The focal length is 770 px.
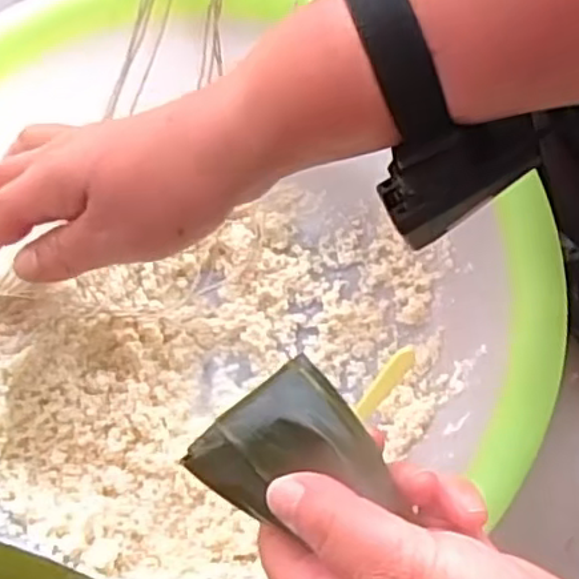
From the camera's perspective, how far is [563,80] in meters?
0.299

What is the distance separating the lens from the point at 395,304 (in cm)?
50.0

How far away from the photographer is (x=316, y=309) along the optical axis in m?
0.503

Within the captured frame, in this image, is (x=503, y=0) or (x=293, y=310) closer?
(x=503, y=0)

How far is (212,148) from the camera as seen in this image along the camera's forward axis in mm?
310

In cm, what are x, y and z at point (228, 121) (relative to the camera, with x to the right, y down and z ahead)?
(-2.4, -6.5, 30.8)

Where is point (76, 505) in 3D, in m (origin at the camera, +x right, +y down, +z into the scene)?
(-0.115, 0.117, 0.407)

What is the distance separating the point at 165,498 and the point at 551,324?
0.236m

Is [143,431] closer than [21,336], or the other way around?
[21,336]

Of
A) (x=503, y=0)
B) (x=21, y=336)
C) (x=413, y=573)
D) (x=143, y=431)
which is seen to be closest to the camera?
(x=413, y=573)

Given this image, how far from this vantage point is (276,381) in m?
0.271

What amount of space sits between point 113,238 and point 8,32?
0.594 feet

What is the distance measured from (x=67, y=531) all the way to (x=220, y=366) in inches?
5.57

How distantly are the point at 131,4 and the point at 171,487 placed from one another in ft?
0.899

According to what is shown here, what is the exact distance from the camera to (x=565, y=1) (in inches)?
10.99

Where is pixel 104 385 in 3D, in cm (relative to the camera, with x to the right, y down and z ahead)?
(-11.1, 5.9, 45.9)

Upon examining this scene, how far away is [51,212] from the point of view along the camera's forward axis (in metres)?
0.328

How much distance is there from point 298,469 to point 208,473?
0.032 metres

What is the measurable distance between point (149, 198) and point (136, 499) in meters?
0.199

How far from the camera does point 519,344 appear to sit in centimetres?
37.7

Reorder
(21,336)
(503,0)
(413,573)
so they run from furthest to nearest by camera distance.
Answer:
(21,336) → (503,0) → (413,573)

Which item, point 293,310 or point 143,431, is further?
point 293,310

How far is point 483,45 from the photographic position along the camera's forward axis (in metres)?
0.290
